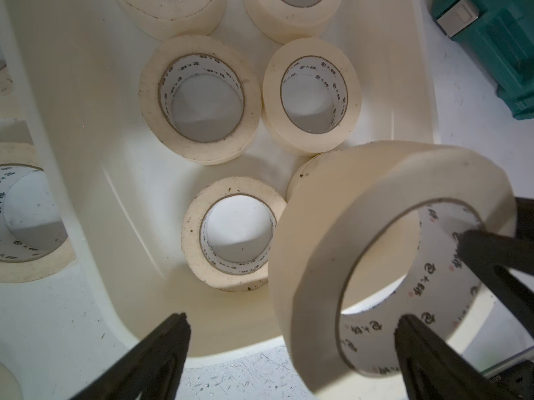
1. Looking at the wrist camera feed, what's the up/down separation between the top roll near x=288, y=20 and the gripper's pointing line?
On the wrist cam picture, the top roll near x=288, y=20 is away from where the fingers aim, vertically, by 14.0 centimetres up.
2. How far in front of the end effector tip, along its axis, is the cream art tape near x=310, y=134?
The remaining forward travel before the fingers are even with the cream art tape near x=310, y=134 is 18.9 centimetres.
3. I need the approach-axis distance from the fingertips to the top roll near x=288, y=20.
The forward offset of the top roll near x=288, y=20 from the gripper's fingertips along the gripper's axis is 23.0 centimetres.
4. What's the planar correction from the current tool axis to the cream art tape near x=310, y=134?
In the gripper's own frame, pointing the fingers straight at the cream art tape near x=310, y=134 calls for a shift of 2.0 centimetres to the right and 3.7 centimetres up.
